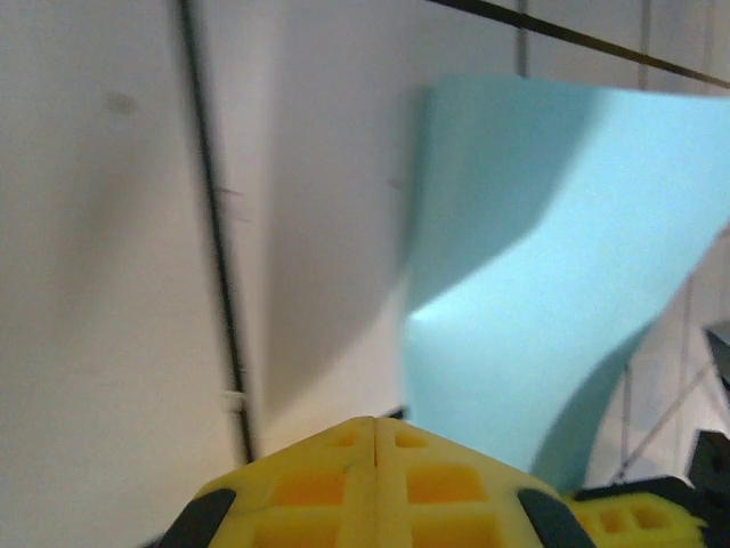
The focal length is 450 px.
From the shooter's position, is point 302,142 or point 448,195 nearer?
point 302,142

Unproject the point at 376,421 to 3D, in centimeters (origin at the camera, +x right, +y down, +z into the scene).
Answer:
(0.3, 2.8, 8.8)

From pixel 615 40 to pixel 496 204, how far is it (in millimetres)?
104

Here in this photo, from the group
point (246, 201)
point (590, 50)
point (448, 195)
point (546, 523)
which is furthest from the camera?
point (590, 50)

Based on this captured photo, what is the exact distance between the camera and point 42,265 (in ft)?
0.20

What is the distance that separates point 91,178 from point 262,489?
0.167 feet

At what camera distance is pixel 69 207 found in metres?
0.06

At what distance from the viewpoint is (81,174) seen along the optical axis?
0.207ft

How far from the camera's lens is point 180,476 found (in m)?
0.08

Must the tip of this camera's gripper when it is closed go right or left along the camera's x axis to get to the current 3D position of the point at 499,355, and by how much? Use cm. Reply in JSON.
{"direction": "right", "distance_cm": 4.0}

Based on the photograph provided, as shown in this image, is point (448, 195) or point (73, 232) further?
point (448, 195)

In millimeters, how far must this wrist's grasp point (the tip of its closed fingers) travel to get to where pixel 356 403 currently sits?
11

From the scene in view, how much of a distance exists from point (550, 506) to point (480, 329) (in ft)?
0.23

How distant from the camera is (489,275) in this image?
12.7 centimetres

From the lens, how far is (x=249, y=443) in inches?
3.38

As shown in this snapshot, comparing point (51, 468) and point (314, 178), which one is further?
point (314, 178)

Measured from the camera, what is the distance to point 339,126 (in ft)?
0.30

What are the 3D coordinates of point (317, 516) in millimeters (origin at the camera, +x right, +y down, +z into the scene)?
(-6, 31, 59)

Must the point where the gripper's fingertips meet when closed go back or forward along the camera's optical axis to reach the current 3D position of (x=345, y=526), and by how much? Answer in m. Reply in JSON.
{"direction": "back", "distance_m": 0.037}

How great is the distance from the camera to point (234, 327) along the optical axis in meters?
0.08

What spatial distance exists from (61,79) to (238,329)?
0.05 metres

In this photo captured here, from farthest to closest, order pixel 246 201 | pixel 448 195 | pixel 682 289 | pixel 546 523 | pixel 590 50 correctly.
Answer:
pixel 682 289, pixel 590 50, pixel 448 195, pixel 246 201, pixel 546 523

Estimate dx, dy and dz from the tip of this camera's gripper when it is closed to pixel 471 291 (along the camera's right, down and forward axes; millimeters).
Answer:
(28, -30, 30)

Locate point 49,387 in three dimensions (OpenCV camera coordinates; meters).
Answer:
(-0.045, 0.016, 0.063)

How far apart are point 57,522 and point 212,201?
54 mm

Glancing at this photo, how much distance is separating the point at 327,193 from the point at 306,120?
0.01m

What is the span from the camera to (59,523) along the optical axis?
0.07 m
